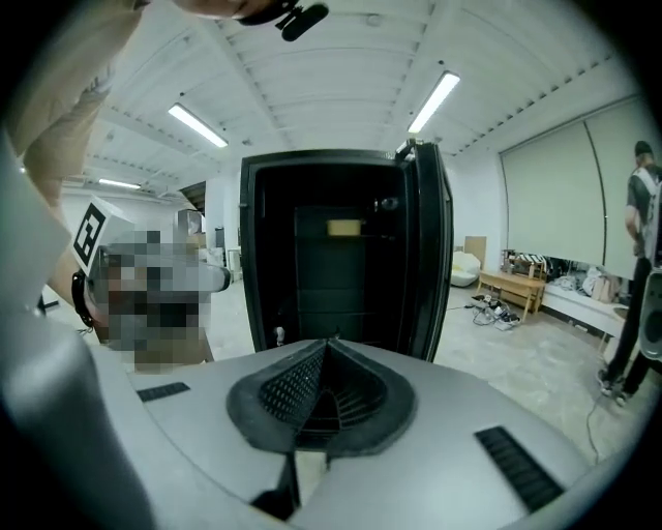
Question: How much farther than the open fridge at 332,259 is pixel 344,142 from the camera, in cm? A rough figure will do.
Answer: 236 centimetres.

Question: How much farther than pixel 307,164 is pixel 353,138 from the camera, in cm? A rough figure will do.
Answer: 249 centimetres.

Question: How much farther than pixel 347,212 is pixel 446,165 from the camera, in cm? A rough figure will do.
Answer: 276 centimetres.

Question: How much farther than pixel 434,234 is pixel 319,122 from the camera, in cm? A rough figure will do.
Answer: 201 centimetres.

